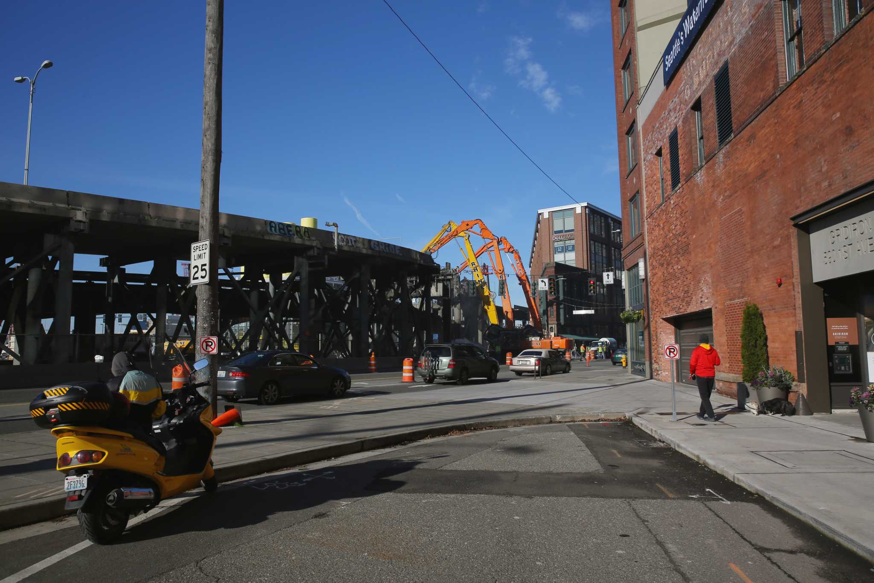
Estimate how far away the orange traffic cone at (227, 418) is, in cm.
725.0
